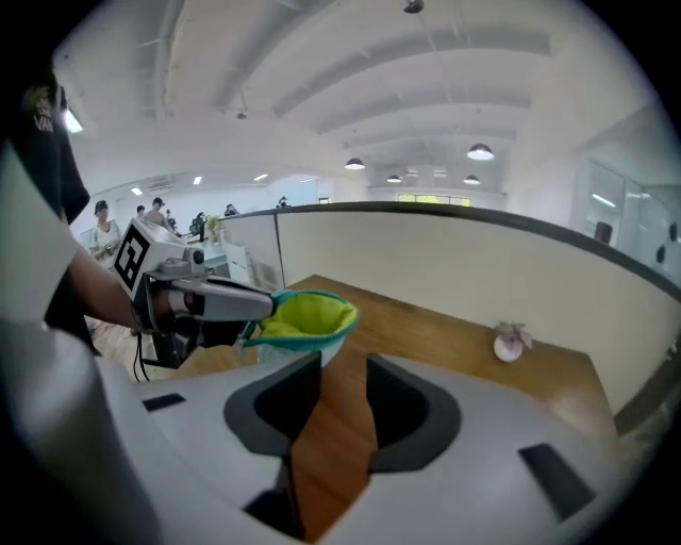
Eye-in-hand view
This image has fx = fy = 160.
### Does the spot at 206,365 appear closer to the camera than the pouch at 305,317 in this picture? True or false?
false

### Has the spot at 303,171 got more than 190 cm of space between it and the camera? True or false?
true

